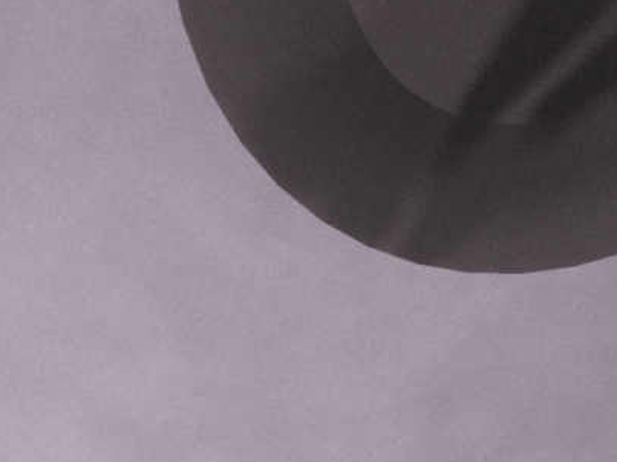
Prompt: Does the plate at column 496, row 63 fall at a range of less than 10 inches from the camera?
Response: yes

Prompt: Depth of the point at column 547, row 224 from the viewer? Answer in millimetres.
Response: 160

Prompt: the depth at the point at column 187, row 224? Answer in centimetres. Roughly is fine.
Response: 17

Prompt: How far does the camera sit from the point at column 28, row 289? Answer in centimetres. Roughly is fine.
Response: 18

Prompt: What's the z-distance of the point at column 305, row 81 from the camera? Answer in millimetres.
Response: 144

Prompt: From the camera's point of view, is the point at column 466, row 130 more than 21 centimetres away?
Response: no

